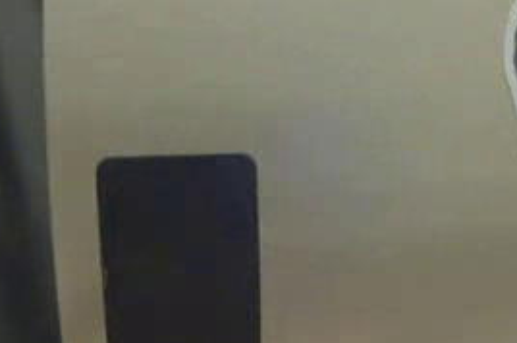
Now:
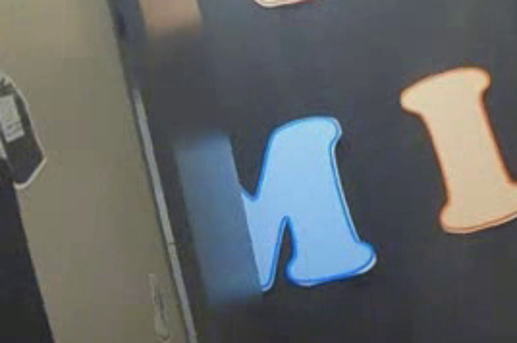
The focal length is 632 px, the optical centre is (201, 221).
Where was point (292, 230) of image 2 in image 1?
out of view
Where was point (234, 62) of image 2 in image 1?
hidden
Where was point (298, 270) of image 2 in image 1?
out of view
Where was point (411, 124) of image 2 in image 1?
out of view
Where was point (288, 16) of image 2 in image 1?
out of view
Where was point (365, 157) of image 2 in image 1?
out of view
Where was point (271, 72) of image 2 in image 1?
out of view
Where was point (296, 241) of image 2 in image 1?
out of view
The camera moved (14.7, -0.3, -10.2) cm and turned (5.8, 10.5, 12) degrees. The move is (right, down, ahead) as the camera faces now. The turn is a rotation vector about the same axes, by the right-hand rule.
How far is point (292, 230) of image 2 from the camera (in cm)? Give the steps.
In image 1: out of view, so can't triangulate
Depth by eye ≈ 107.0 cm
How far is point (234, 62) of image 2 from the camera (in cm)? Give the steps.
In image 1: hidden, so can't triangulate
Depth by eye ≈ 109.4 cm
